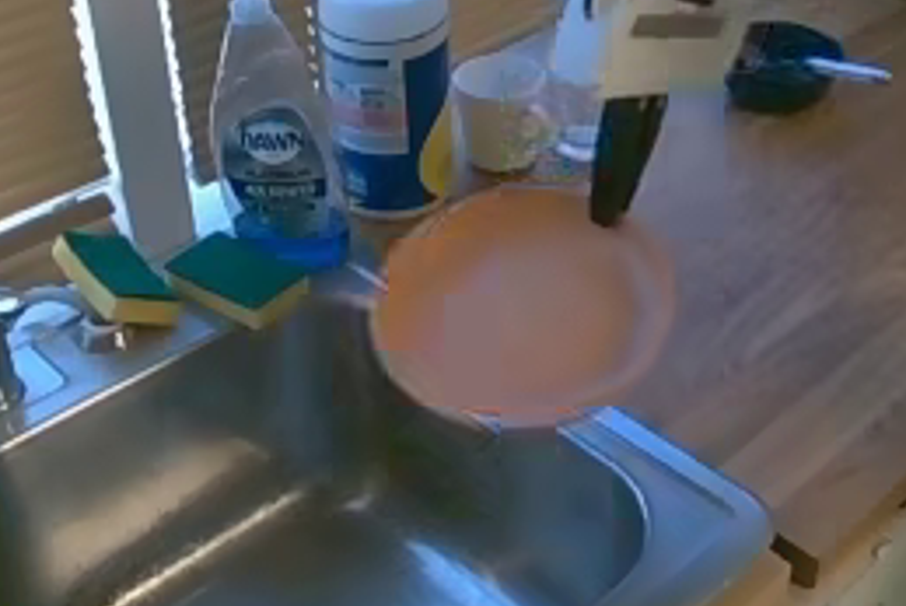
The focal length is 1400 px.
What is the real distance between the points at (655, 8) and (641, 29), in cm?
1.8
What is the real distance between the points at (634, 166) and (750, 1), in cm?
14.3
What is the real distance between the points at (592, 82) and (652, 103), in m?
0.10
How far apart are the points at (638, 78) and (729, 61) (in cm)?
12.8
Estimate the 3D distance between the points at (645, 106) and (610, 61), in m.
0.09
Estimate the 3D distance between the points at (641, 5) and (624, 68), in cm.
4.1
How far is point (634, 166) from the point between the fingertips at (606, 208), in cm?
3.7
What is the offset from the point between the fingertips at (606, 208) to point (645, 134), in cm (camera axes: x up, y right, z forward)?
5.1, 2.5, -1.9
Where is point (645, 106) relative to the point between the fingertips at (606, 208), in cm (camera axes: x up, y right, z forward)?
6.9, 2.3, -3.4
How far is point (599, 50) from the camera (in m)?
0.85
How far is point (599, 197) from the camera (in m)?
0.96
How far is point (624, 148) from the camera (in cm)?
93.7
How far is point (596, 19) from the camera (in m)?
0.85
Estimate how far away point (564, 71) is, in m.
0.86
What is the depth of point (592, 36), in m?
0.85
